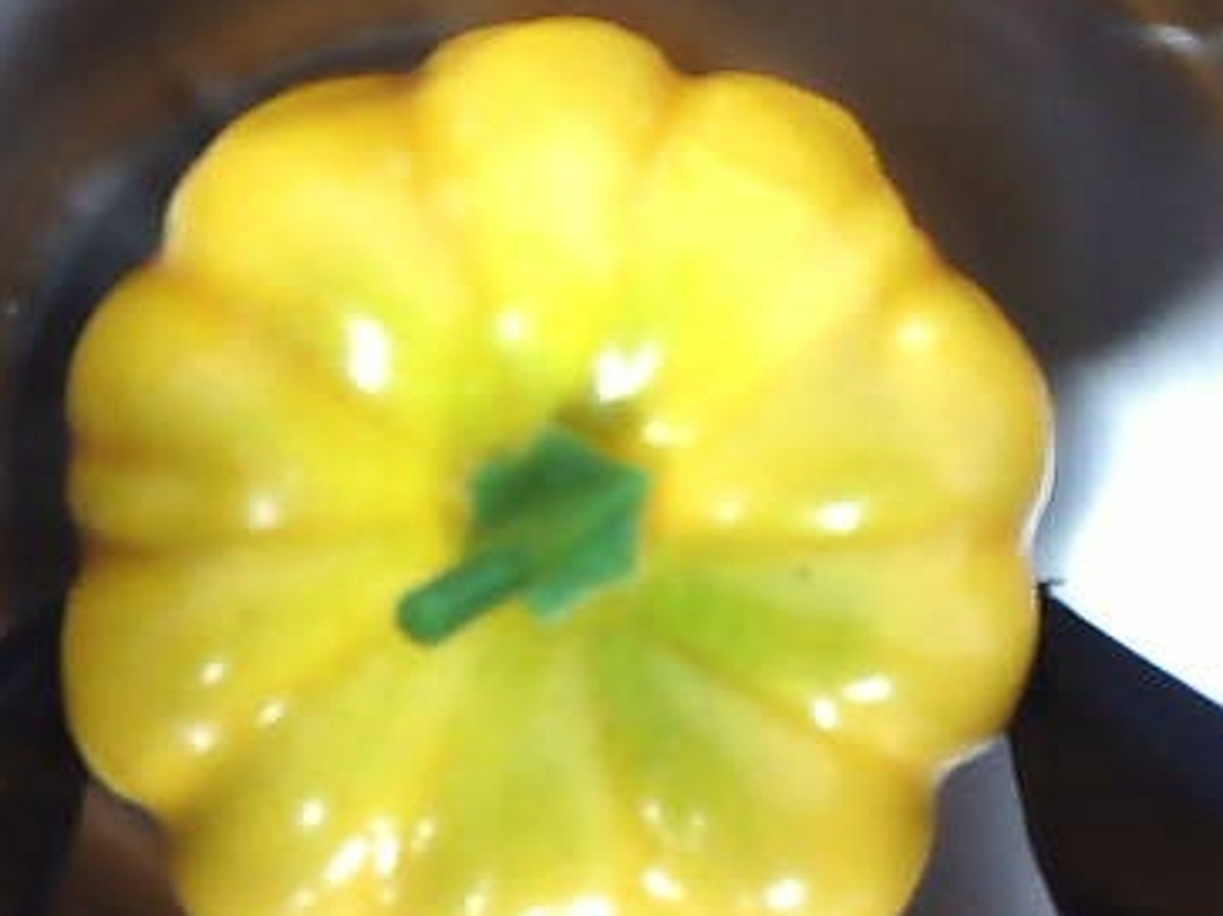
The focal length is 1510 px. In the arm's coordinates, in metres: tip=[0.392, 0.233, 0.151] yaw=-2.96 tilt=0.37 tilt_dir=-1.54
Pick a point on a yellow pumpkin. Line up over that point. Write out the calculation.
Yellow pumpkin: at (523, 489)
Where the gripper would land: (557, 646)
Offset right in the picture: about -0.005 m
Offset up in the picture: about 0.016 m
Picture right, in the arm's axes = (cos(yaw), sin(yaw)) = (cos(-2.96), sin(-2.96)) = (-0.984, -0.181)
Picture up, in the arm's axes = (-sin(yaw), cos(yaw)) = (0.181, -0.984)
Move = offset right * picture right + offset up * picture up = -0.005 * (-0.984, -0.181) + 0.016 * (0.181, -0.984) = (0.008, -0.015) m
Goal = tip + move = (0.392, 0.233) + (0.008, -0.015) = (0.400, 0.218) m
Length of the move = sqrt(0.008^2 + (-0.015)^2) = 0.017 m
Lined up before the move (within 0.02 m)? 0.017 < 0.02, so yes
